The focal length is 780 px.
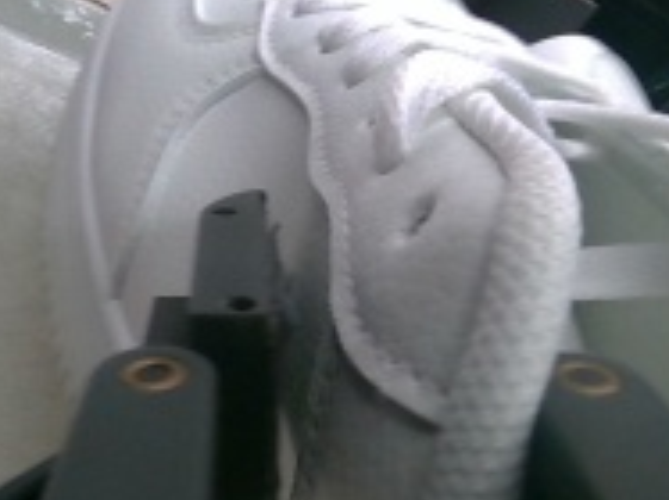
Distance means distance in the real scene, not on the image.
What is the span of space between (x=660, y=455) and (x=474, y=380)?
18 mm

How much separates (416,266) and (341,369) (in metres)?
0.015

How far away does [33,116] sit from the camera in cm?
22.0

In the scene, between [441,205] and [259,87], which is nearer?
[441,205]

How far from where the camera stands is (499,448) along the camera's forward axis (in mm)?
76

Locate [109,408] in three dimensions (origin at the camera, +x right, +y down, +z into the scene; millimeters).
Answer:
(-20, 14, 68)

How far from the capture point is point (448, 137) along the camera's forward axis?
0.323 ft

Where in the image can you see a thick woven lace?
(484, 433)

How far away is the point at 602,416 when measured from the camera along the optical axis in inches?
2.78

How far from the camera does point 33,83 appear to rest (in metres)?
0.229

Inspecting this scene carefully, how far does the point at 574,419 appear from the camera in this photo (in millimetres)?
71

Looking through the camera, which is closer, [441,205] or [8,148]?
[441,205]

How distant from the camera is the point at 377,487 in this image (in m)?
0.084

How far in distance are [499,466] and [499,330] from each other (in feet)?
0.044

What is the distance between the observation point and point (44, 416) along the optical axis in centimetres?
15.9

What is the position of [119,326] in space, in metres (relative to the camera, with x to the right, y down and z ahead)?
(-0.037, 0.013, 0.129)
